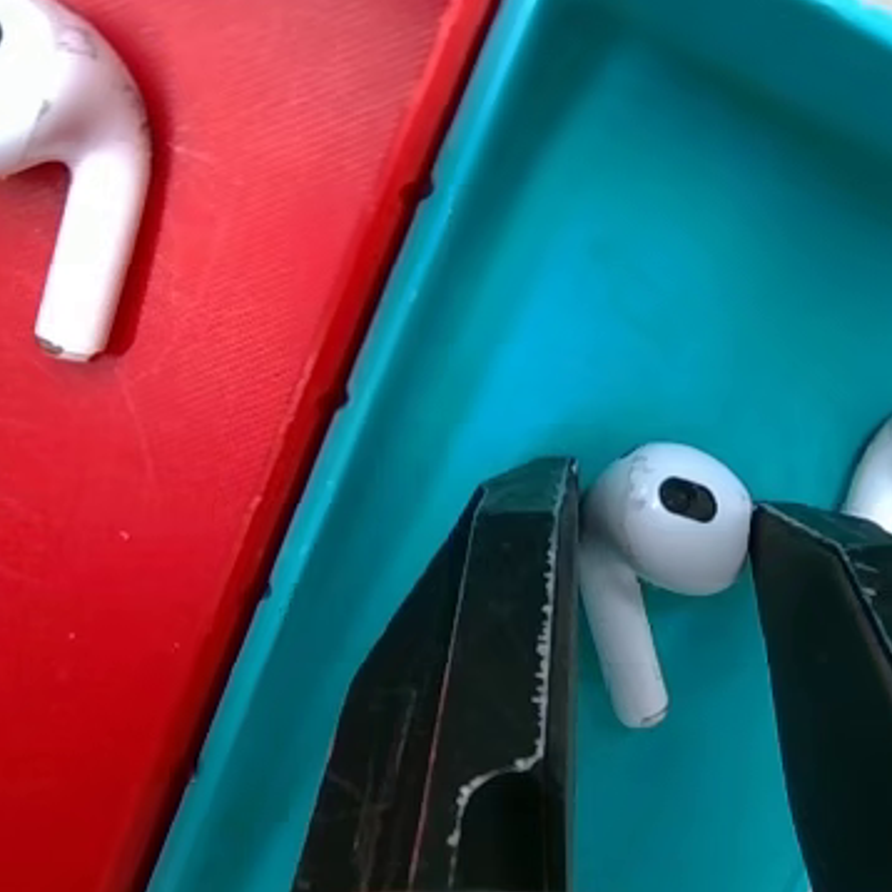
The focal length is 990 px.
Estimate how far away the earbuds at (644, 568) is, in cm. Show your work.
Physical size ≈ 2.3 cm
Endpoints: (600, 652), (705, 453)
Size in pixels = √((705 − 600)² + (652 − 453)²) = 225 px
Depth = focal length × physical size ÷ size in pixels = 990 × 2.3 ÷ 225 = 10.1 cm
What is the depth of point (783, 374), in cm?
10.6
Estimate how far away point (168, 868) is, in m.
0.080
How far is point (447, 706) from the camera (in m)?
0.063
